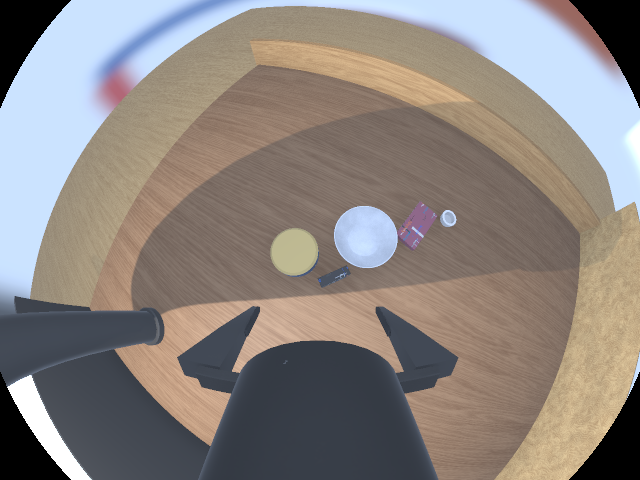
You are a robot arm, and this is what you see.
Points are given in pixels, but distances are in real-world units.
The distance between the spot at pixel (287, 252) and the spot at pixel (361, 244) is 13.7 cm.
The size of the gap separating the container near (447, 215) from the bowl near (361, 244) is 11.9 cm.
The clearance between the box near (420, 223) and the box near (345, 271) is 11.5 cm.
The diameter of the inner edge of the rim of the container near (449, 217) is 2.6 cm.
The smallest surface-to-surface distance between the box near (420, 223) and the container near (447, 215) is 1.0 cm.
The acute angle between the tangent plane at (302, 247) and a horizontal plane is 0 deg.
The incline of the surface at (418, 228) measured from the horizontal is 0 deg.
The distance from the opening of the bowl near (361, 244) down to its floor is 2.8 cm.
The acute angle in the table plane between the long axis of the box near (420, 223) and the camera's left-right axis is 48 deg.
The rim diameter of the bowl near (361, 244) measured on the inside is 11.1 cm.
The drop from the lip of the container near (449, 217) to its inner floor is 1.1 cm.
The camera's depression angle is 74 deg.
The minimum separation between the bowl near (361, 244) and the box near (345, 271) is 0.6 cm.
